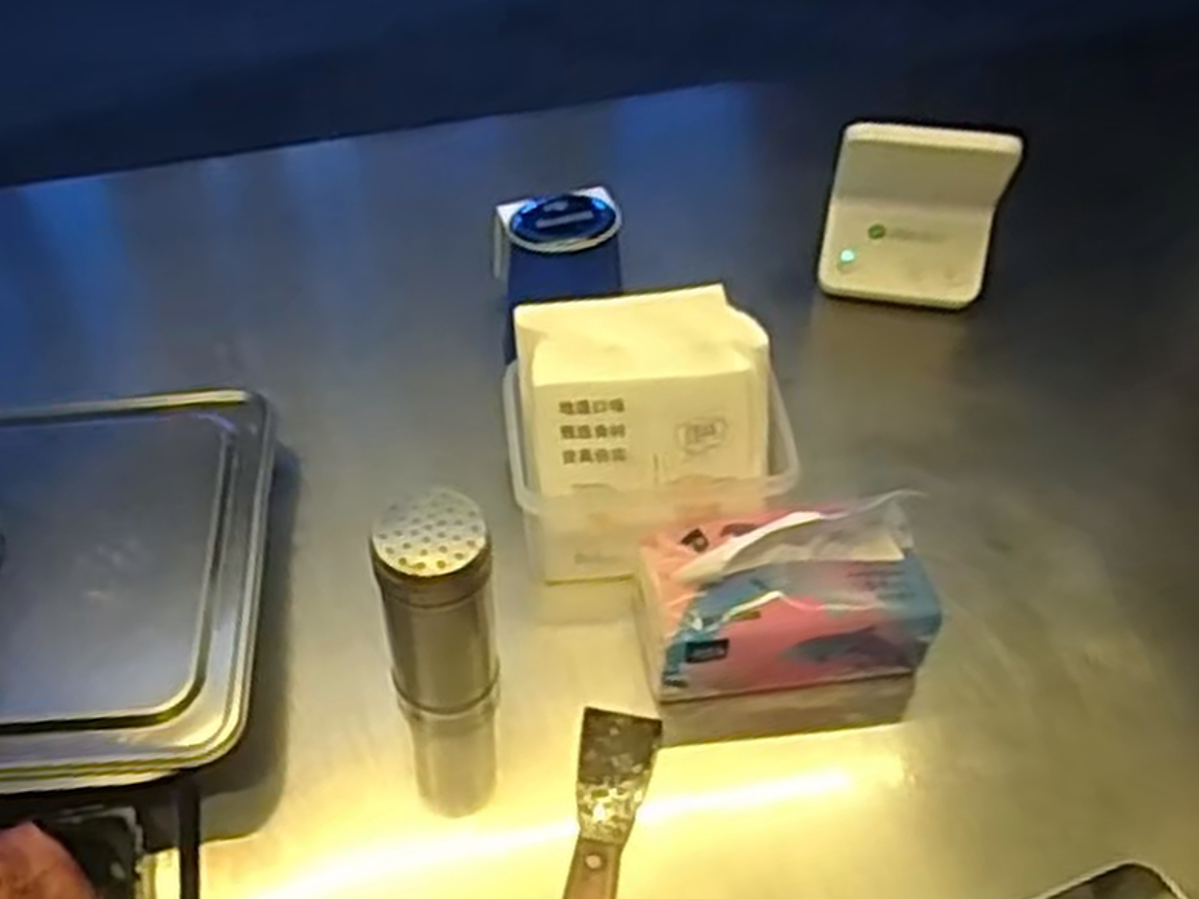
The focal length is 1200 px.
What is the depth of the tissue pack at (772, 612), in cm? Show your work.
Endpoints: (645, 620), (930, 579)
Physical size ≈ 17.0 cm
Size in pixels = √((930 - 645)² + (620 - 579)²) = 288 px
Depth = focal length × physical size / size in pixels = 1200 × 17.0 / 288 = 70.8 cm
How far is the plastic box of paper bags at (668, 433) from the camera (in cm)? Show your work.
Endpoints: (622, 295), (622, 579)
Physical size ≈ 18.3 cm
Size in pixels = 579 - 295 = 284 px
Depth = focal length × physical size / size in pixels = 1200 × 18.3 / 284 = 77.3 cm
